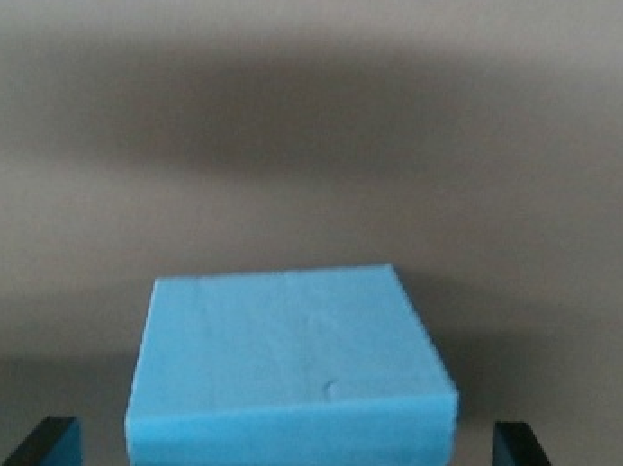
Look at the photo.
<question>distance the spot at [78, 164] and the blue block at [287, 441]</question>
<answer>~83 mm</answer>
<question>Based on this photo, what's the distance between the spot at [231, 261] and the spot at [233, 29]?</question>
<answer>~58 mm</answer>
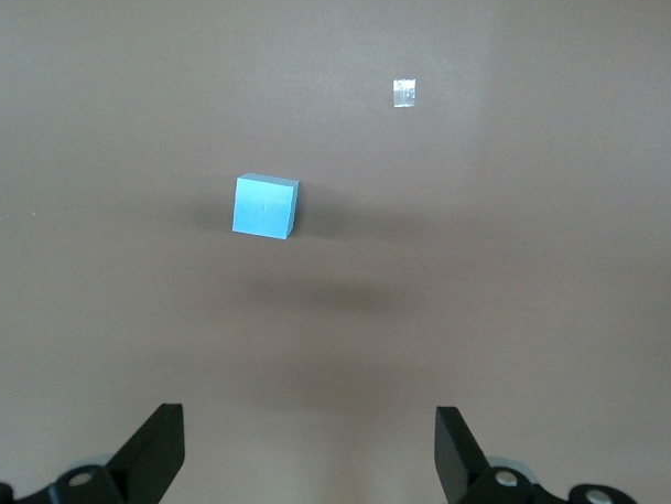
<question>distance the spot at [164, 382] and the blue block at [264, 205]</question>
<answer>~313 mm</answer>
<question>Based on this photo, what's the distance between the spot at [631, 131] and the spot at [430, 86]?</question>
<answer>~244 mm</answer>
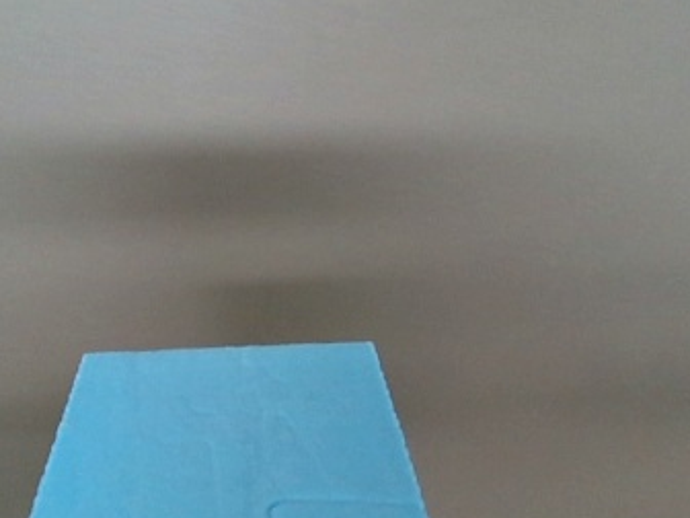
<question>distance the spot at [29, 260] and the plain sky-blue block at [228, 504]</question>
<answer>~196 mm</answer>
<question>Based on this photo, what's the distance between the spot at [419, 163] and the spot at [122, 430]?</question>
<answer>~196 mm</answer>
